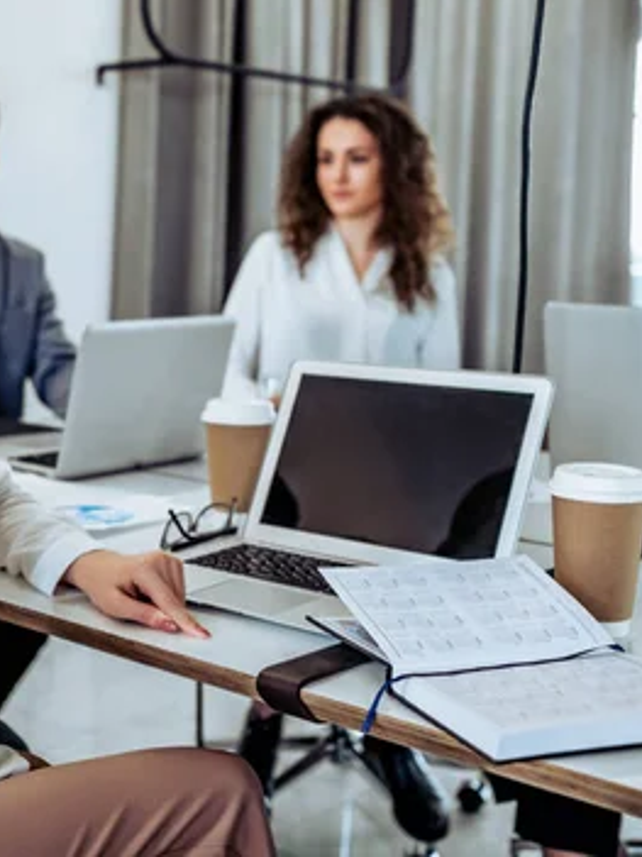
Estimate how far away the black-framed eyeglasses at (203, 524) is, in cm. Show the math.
Edge pixels: (160, 536), (238, 527)
True size: about 9.5 cm
Size in the image = sqrt((238 - 160)^2 + (536 - 527)^2) = 79 px
Focal length: about 1330 px
Depth = focal length * true size / size in the image = 1330 * 9.5 / 79 = 159.9 cm
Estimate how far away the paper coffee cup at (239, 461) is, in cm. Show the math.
Edge pixels: (244, 397), (215, 505)
True size: about 14.2 cm
Size in the image = sqrt((244 - 215)^2 + (505 - 397)^2) = 112 px
Depth = focal length * true size / size in the image = 1330 * 14.2 / 112 = 168.6 cm
